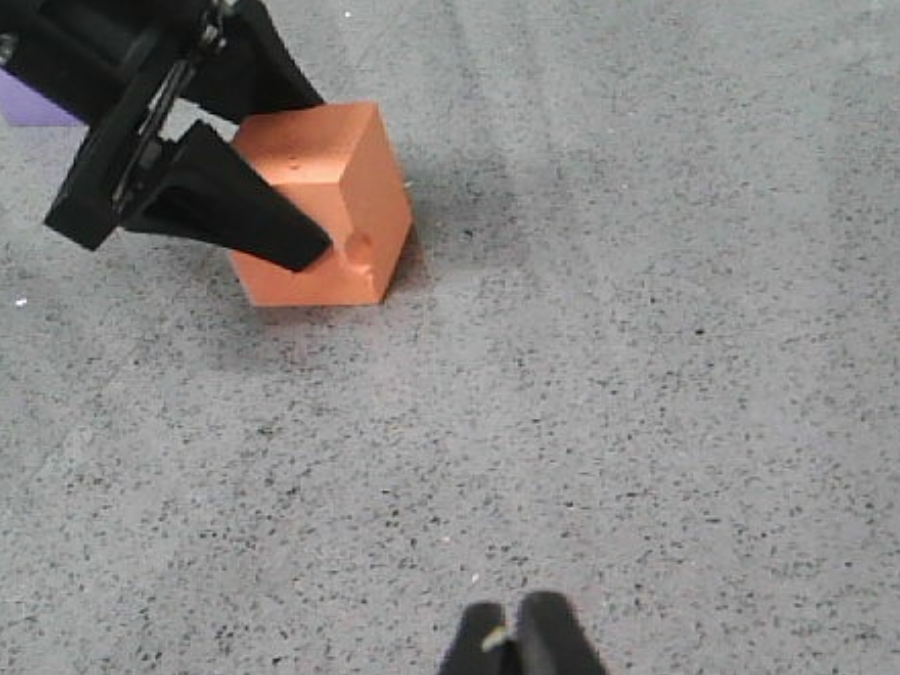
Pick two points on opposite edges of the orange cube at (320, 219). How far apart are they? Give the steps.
Real size ≈ 8.3 cm
Endpoints: (318, 106), (322, 306)
Apparent size = √((322 − 318)² + (306 − 106)²) = 200 px
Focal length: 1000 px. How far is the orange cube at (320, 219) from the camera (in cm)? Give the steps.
Distance = focal length × real size ÷ apparent size = 1000 × 8.3 ÷ 200 = 41.5 cm
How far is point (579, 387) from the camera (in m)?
0.37
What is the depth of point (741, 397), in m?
0.35
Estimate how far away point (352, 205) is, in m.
0.40
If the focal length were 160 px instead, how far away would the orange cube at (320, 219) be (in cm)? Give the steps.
Distance = focal length × real size ÷ apparent size = 160 × 8.3 ÷ 200 = 6.6 cm
